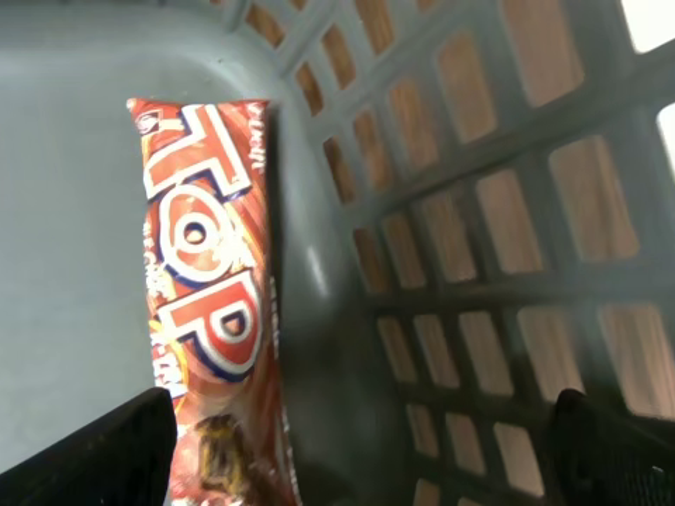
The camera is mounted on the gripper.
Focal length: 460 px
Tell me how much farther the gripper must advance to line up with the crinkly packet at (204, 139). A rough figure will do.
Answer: That'd be 8 centimetres.
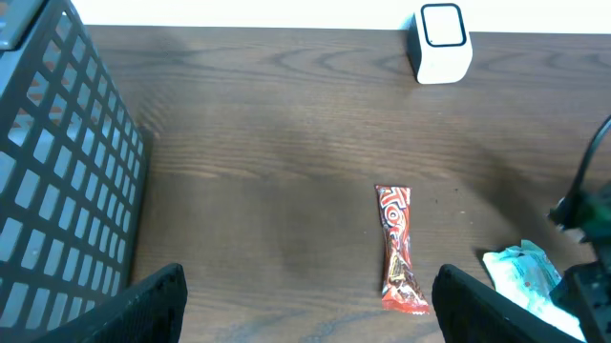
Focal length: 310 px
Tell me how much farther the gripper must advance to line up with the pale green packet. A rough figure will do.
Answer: That'd be 21 centimetres.
